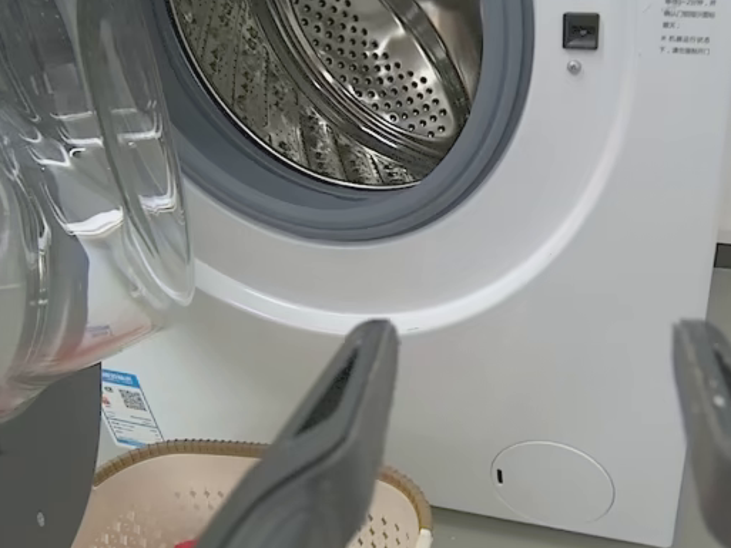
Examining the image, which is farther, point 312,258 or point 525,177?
point 312,258

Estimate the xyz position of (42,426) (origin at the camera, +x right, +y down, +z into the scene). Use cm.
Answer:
(-14.2, 6.9, 34.6)

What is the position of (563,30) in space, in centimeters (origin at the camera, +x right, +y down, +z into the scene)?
(12.1, -15.2, 42.6)

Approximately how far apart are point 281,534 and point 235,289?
57.5 cm

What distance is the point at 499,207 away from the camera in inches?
19.92

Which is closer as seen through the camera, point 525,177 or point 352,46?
point 525,177

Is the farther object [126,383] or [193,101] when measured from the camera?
[126,383]

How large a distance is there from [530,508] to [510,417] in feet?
0.366

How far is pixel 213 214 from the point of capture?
625 mm

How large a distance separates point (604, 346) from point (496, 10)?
0.249 metres

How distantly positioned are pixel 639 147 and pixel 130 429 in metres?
0.619

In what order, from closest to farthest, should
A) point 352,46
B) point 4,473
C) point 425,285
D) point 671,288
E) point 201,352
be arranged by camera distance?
1. point 4,473
2. point 671,288
3. point 425,285
4. point 201,352
5. point 352,46

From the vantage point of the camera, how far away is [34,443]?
0.339 metres

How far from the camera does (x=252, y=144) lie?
0.669 m

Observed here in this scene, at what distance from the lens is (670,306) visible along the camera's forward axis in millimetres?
464

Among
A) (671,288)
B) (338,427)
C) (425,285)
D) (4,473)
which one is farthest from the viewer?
(425,285)

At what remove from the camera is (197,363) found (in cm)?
70.5

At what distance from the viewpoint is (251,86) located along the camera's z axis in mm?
868

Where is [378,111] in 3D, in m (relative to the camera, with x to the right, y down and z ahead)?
(0.018, -0.209, 0.932)

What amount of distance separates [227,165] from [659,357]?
0.380 meters

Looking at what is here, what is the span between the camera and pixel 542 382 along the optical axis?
0.547 meters

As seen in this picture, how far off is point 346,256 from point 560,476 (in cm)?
26.5

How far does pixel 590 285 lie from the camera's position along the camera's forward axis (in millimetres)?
484
